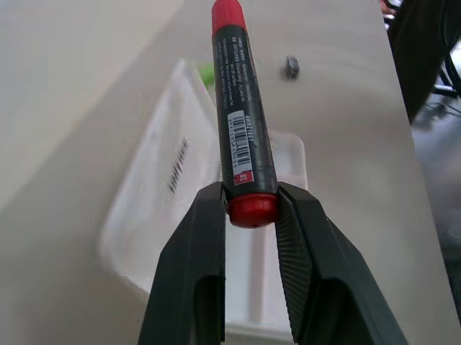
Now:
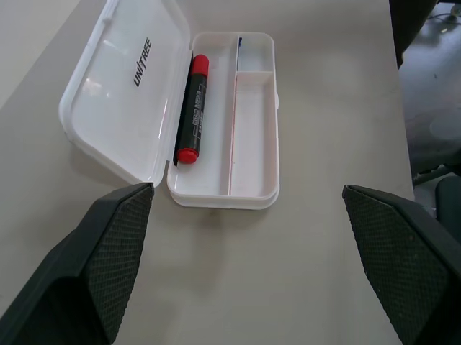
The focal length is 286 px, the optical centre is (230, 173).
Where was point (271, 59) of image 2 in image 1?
[301, 160]
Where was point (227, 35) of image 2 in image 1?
hidden
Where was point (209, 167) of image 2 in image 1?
[236, 280]
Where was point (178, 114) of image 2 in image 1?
hidden
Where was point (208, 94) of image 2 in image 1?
hidden
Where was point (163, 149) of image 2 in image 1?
hidden
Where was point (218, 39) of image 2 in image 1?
hidden
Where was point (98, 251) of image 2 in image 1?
on the gripper
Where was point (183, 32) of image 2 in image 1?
[216, 129]
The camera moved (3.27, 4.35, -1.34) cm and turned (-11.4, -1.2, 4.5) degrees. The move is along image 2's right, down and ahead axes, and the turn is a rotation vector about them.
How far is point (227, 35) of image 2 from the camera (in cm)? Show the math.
Match in image 1: hidden, so can't triangulate
Estimated depth ~ 30.7 cm
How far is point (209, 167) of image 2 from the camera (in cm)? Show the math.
Match in image 1: (236, 280)
Lens distortion: small
Without the rotation = (236, 280) rotated by (11.4, 1.2, -4.5) degrees = (247, 218)
Disparity in y = 218 - 167 = 51 px
Pixels from centre = 218 - 173 = 45 px
Depth = (focal length * move down - pixels from centre * move ahead) / disparity = (286 * 4.35 - 45 * (-1.34)) / 51 = (1244.1 - (-60.3)) / 51 = 1304.4 / 51 = 25.6 cm
